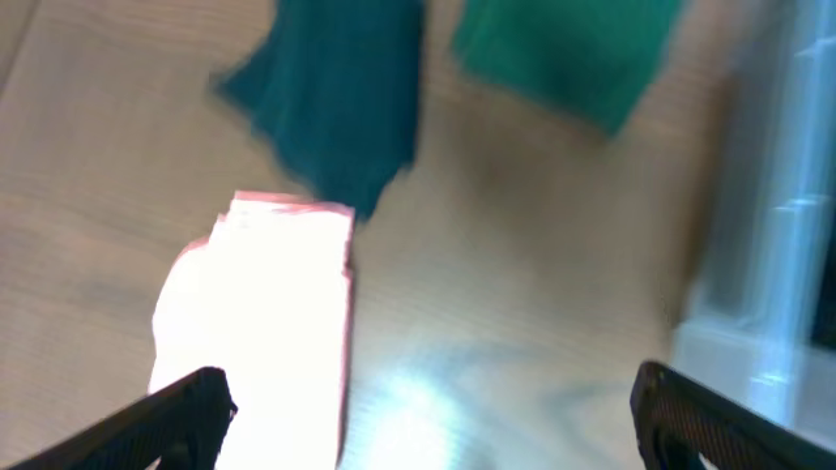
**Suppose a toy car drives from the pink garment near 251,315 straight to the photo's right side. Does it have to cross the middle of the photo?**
yes

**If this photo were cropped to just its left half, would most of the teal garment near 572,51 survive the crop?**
no

